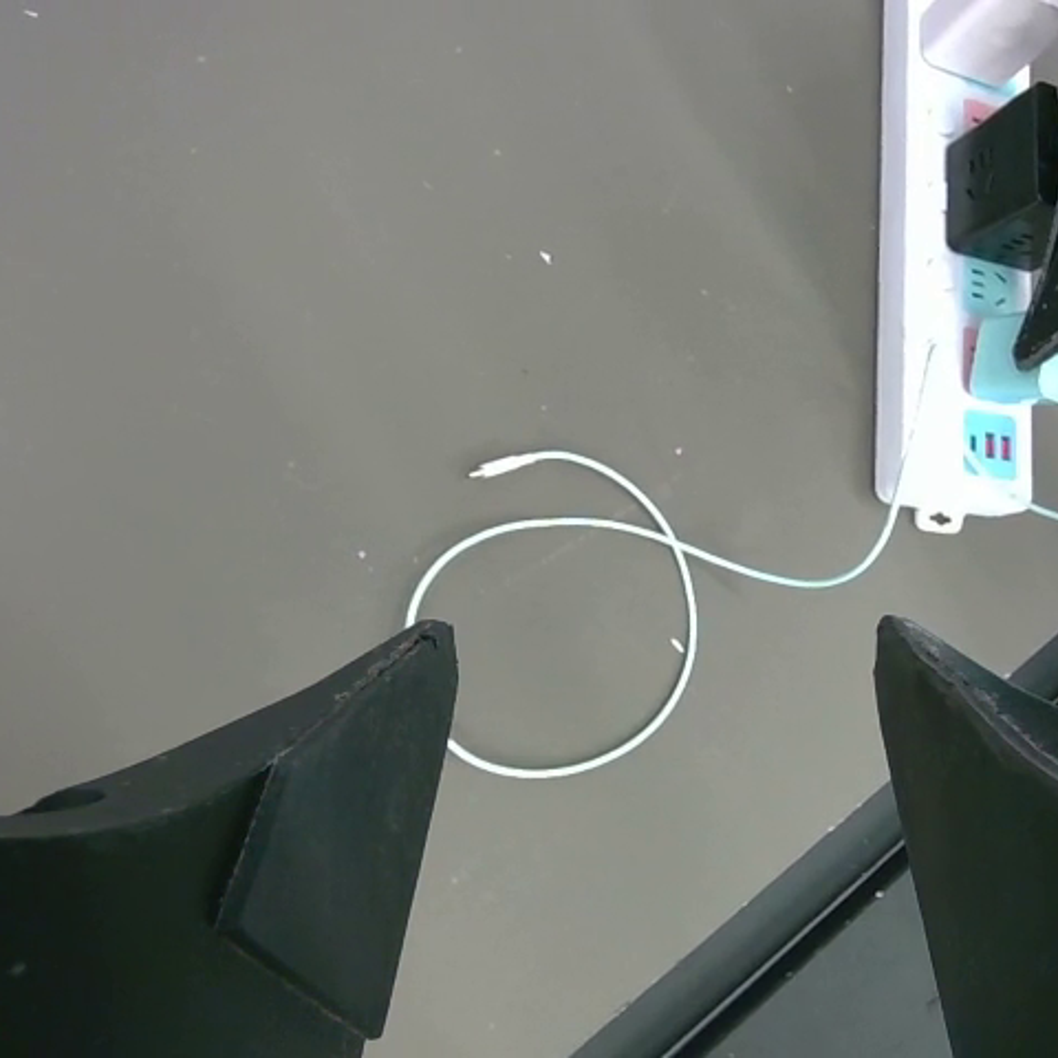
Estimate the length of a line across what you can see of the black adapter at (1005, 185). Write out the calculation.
True size ≈ 7.2 cm
Edges: (1005, 106), (1005, 265)
Size in the image = 265 - 106 = 159 px
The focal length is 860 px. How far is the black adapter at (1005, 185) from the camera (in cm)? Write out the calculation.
Distance = focal length · true size / size in the image = 860 · 7.2 / 159 = 38.9 cm
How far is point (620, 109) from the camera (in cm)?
41.2
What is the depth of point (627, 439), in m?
0.396
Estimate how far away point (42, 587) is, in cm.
31.1
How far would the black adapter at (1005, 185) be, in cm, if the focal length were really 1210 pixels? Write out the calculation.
Distance = focal length · true size / size in the image = 1210 · 7.2 / 159 = 54.8 cm
